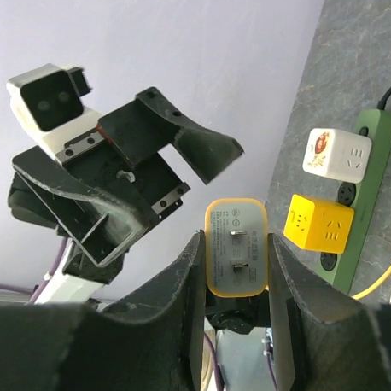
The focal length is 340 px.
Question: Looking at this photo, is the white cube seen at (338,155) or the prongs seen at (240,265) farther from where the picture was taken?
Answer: The white cube

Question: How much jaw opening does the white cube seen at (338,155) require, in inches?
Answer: 3.0 in

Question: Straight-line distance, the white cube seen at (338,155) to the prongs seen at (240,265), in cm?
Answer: 28.3 cm

